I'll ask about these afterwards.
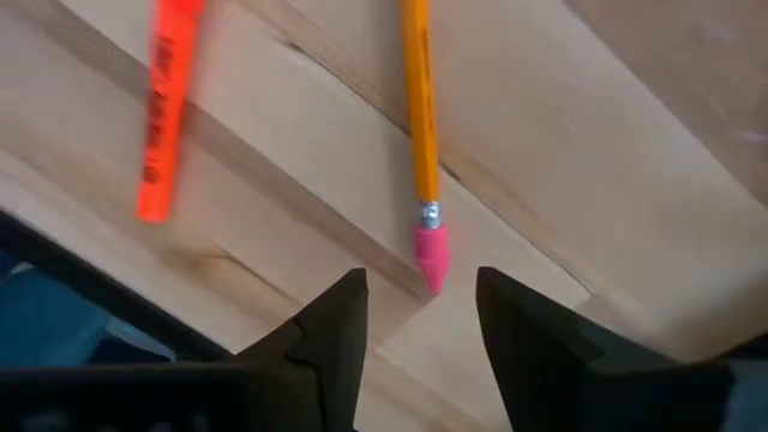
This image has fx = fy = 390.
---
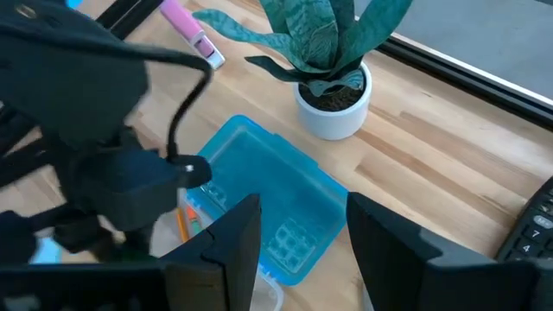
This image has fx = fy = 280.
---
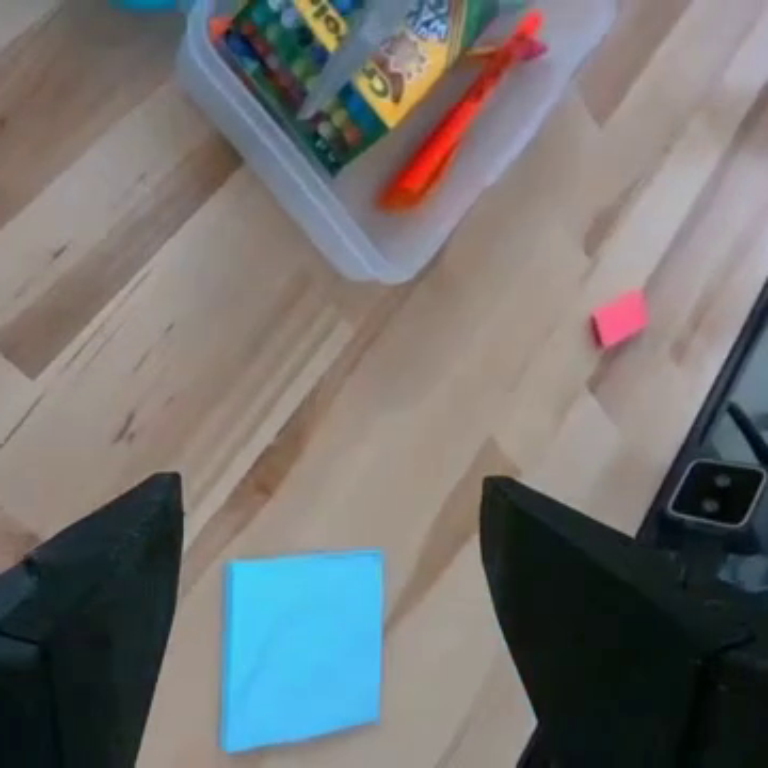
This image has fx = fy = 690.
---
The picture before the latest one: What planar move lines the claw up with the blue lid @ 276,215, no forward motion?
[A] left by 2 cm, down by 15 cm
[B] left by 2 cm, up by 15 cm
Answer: A
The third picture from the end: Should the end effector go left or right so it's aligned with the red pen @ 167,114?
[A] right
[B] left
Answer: B
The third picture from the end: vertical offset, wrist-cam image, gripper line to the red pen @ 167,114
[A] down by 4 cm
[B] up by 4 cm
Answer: B
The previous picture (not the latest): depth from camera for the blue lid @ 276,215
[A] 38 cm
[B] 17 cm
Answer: A
